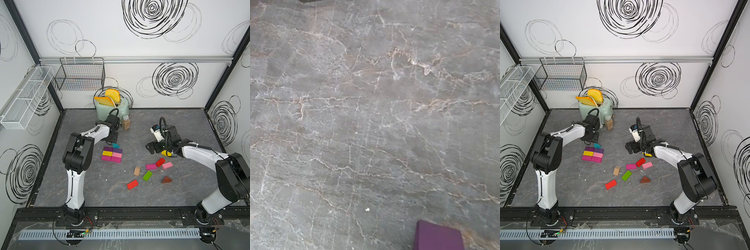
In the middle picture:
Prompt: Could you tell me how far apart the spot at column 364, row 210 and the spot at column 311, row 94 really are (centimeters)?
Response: Looks like 10.4 cm.

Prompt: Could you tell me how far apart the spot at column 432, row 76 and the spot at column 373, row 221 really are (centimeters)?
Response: Looks like 12.0 cm.

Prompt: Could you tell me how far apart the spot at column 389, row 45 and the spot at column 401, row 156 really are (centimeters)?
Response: Looks like 9.5 cm.

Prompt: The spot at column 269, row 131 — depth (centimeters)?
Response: The spot at column 269, row 131 sits about 20.2 cm away.

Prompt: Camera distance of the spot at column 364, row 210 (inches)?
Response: It's about 7.1 in away.

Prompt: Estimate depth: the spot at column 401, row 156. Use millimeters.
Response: That's 196 mm.

